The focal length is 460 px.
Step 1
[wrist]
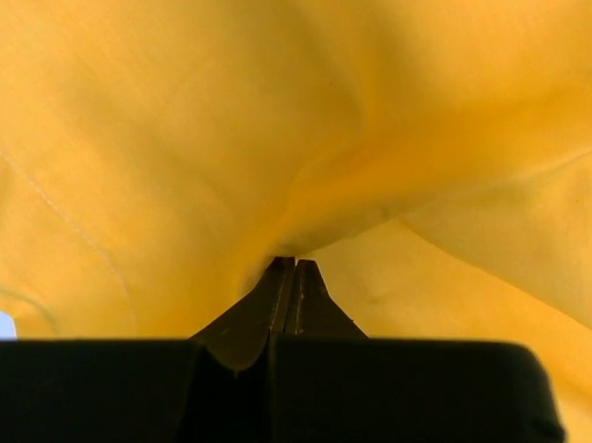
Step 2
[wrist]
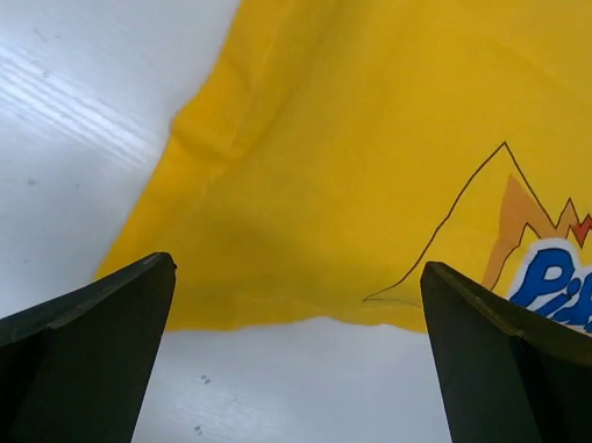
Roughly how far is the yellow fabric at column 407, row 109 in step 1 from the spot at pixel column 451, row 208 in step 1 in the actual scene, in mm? 33 mm
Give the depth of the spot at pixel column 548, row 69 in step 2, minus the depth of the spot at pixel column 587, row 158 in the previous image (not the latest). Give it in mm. 232 mm
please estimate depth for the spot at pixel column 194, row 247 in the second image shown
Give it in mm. 321 mm
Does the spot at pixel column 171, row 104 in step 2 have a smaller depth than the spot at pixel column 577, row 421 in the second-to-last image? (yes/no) no
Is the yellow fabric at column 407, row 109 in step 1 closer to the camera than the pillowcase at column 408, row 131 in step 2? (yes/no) yes
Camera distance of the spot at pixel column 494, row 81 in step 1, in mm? 120 mm
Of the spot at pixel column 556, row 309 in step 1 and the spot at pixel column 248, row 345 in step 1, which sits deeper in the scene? the spot at pixel column 556, row 309 in step 1
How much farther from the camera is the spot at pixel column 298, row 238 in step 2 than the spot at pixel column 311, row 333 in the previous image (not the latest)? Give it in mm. 238 mm
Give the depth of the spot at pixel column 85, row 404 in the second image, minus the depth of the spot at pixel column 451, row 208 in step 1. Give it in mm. -35 mm
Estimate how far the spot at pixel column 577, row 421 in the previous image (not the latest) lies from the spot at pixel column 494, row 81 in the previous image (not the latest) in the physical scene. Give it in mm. 137 mm
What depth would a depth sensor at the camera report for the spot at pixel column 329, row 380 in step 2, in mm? 402 mm
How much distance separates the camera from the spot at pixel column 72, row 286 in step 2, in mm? 306 mm
